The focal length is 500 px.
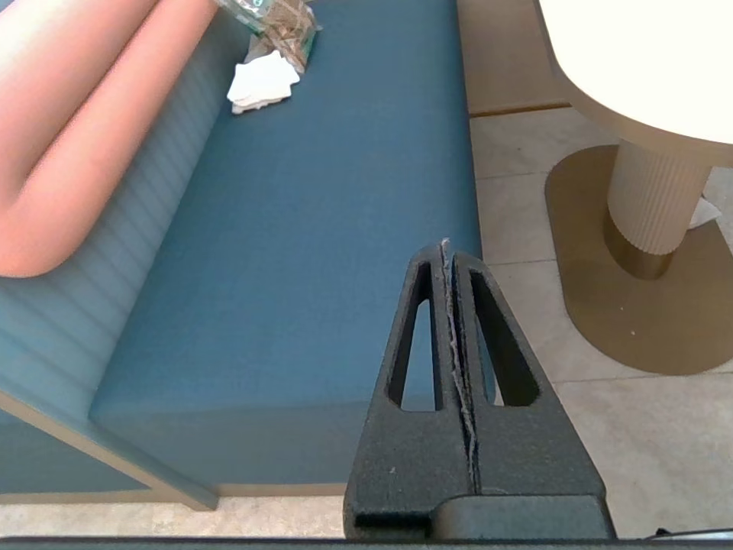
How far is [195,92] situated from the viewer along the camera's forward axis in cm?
102.4

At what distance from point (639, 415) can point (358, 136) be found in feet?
2.727

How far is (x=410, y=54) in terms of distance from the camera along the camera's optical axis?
108.4 centimetres

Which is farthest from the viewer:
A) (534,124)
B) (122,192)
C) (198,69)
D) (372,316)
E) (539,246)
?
(534,124)

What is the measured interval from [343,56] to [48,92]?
2.185 ft

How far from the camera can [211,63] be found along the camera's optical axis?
109.0 centimetres

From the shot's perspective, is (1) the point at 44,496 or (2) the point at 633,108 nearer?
(2) the point at 633,108

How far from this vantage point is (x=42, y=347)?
0.628 meters

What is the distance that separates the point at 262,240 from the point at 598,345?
82.9 centimetres

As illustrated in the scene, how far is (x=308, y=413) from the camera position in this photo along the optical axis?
62.3 centimetres

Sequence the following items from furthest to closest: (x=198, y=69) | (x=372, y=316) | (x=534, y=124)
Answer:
(x=534, y=124) → (x=198, y=69) → (x=372, y=316)

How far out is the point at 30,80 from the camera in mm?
623

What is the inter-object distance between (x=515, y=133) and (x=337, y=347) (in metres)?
1.321

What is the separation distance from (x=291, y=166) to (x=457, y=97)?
0.350 m

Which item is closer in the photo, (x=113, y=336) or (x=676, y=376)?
(x=113, y=336)

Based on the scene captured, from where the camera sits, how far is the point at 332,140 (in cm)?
94.3

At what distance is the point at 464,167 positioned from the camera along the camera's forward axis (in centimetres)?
82.0

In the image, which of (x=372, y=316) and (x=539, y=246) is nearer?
(x=372, y=316)

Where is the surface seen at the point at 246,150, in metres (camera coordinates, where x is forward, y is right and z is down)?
(0.986, -0.230, -0.240)

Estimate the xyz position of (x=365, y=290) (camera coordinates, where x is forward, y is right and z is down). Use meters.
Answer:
(0.686, 0.000, 0.021)

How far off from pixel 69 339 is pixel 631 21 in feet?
2.409

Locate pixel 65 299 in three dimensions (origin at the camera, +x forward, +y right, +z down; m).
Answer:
(0.666, -0.386, 0.032)

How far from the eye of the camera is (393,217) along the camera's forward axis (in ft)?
2.510
